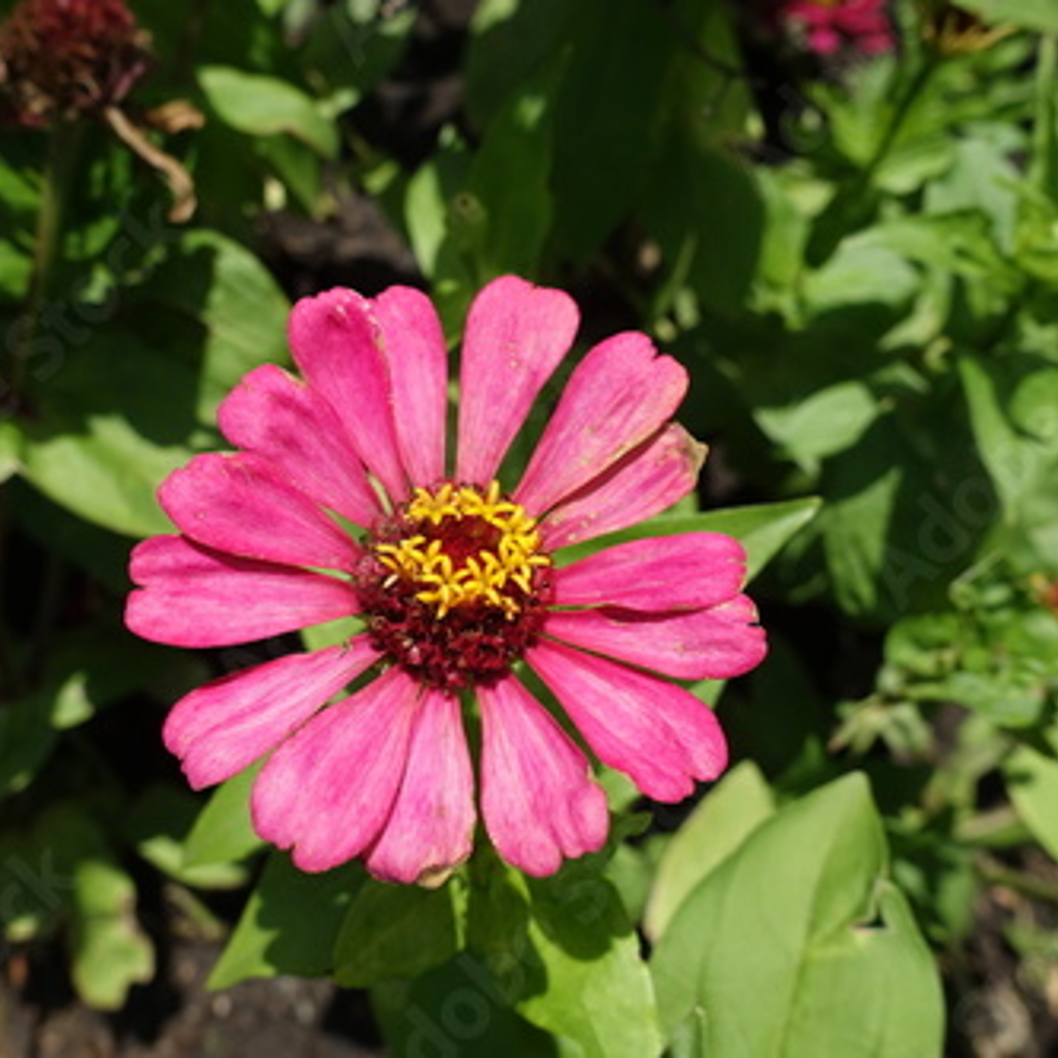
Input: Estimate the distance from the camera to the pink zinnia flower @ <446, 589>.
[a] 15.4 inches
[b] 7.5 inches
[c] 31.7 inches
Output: [b] 7.5 inches
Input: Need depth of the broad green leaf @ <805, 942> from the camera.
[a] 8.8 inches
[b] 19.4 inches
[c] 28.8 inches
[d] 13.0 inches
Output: [a] 8.8 inches
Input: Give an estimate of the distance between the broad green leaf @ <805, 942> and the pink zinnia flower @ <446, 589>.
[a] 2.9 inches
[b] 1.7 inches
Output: [a] 2.9 inches
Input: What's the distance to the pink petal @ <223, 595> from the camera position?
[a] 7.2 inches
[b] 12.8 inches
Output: [a] 7.2 inches
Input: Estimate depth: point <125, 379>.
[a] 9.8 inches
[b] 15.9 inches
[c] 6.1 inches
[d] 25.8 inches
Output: [a] 9.8 inches
